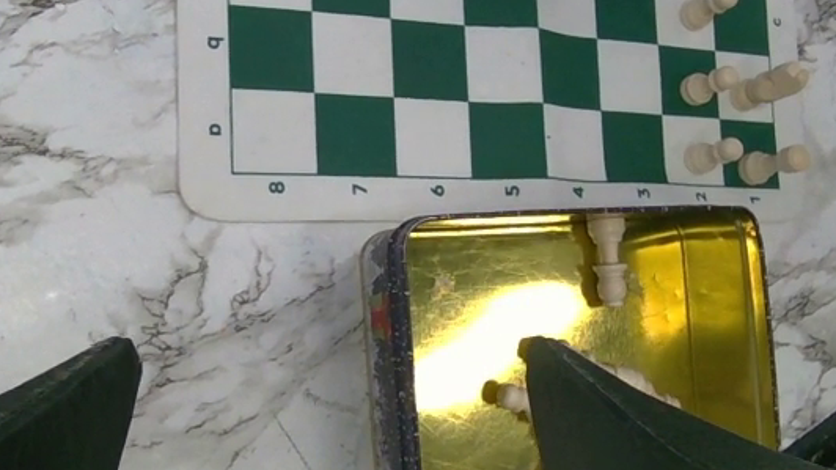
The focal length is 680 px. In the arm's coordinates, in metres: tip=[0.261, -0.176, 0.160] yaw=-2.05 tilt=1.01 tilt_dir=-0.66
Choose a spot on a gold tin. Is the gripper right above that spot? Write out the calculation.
Gold tin: pixel (480, 282)
Where the gripper would land: (249, 347)
Offset right in the picture ≈ 0.106 m
Offset up in the picture ≈ 0.029 m
Picture right, in the arm's axes = (cos(yaw), sin(yaw)) = (cos(-2.05), sin(-2.05)) = (-0.461, -0.887)
Picture up, in the arm's axes = (-sin(yaw), cos(yaw)) = (0.887, -0.461)
Move = offset right × picture right + offset up × picture up = 0.106 × (-0.461, -0.887) + 0.029 × (0.887, -0.461) = (-0.023, -0.107) m
Goal = tip + move = (0.261, -0.176) + (-0.023, -0.107) = (0.238, -0.283) m
Length of the move = √((-0.023)² + (-0.107)²) = 0.109 m
Lined up (within 0.02 m)? 0.109 ≥ 0.02, so no
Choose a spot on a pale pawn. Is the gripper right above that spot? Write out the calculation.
Pale pawn: pixel (711, 5)
Where the gripper would land: (249, 347)
Offset right in the picture ≈ 0.227 m
Offset up in the picture ≈ 0.171 m
Picture right, in the arm's axes = (cos(yaw), sin(yaw)) = (cos(-2.05), sin(-2.05)) = (-0.461, -0.887)
Picture up, in the arm's axes = (-sin(yaw), cos(yaw)) = (0.887, -0.461)
Move = offset right × picture right + offset up × picture up = 0.227 × (-0.461, -0.887) + 0.171 × (0.887, -0.461) = (0.047, -0.280) m
Goal = tip + move = (0.261, -0.176) + (0.047, -0.280) = (0.308, -0.456) m
Length of the move = √(0.047² + (-0.280)²) = 0.284 m
Lined up (within 0.02 m)? 0.284 ≥ 0.02, so no
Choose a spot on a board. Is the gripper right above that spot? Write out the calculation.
Board: pixel (437, 52)
Where the gripper would land: (249, 347)
Offset right in the picture ≈ 0.085 m
Offset up in the picture ≈ 0.136 m
Picture right, in the arm's axes = (cos(yaw), sin(yaw)) = (cos(-2.05), sin(-2.05)) = (-0.461, -0.887)
Picture up, in the arm's axes = (-sin(yaw), cos(yaw)) = (0.887, -0.461)
Move = offset right × picture right + offset up × picture up = 0.085 × (-0.461, -0.887) + 0.136 × (0.887, -0.461) = (0.081, -0.138) m
Goal = tip + move = (0.261, -0.176) + (0.081, -0.138) = (0.342, -0.314) m
Length of the move = √(0.081² + (-0.138)²) = 0.160 m
Lined up (within 0.02 m)? 0.160 ≥ 0.02, so no
